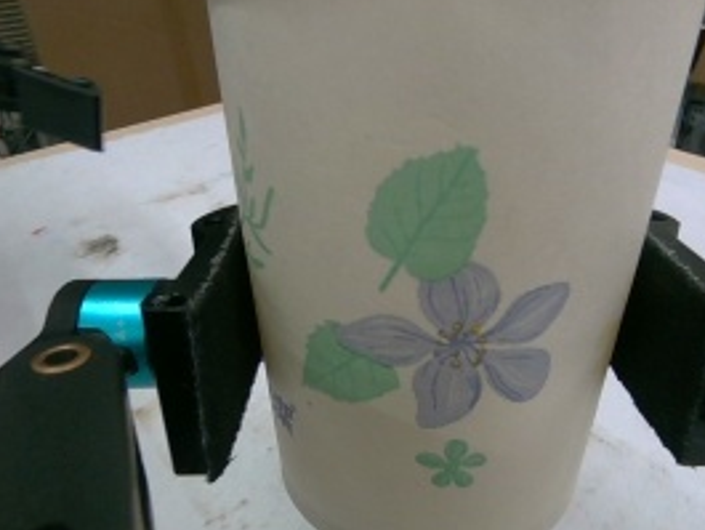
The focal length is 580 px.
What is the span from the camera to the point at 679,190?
0.351m

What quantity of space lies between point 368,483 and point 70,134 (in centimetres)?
20.6

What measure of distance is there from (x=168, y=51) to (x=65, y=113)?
5.308 feet

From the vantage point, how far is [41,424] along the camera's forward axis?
2.26 inches

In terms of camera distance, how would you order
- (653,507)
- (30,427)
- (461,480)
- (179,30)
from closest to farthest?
1. (30,427)
2. (461,480)
3. (653,507)
4. (179,30)

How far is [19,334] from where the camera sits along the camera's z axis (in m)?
0.276

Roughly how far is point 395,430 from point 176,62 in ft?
5.987

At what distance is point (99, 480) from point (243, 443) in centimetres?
16.6

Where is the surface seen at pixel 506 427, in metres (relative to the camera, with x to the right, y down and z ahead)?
(0.022, 0.023, 0.079)

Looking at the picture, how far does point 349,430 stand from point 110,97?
1.799 m

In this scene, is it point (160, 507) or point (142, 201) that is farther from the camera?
point (142, 201)

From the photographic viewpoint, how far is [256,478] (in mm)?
197

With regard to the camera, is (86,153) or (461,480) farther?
(86,153)

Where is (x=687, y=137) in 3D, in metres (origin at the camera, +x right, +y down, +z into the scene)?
(0.825, -0.315, 1.379)

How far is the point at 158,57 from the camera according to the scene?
5.539ft

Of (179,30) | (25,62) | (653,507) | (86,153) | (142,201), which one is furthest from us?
(179,30)

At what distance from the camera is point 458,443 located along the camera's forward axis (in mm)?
80

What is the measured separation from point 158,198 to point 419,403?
347 mm

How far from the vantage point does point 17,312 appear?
11.41 inches

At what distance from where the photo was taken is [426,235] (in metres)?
0.065

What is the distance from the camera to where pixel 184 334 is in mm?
73

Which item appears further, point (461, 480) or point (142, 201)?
point (142, 201)

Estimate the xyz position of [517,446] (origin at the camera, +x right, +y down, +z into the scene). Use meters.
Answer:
(0.024, 0.026, 0.082)
